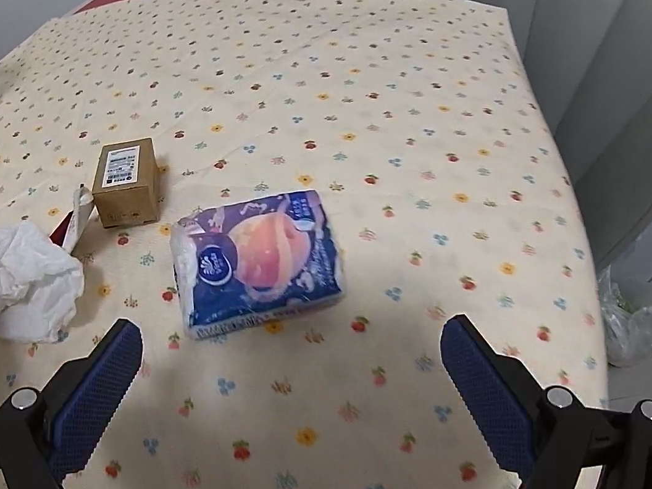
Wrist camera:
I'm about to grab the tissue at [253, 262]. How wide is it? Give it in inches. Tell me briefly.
The width of the tissue at [253, 262] is 2.7 inches.
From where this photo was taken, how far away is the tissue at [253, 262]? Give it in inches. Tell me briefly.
The distance between the lens and the tissue at [253, 262] is 6.1 inches.
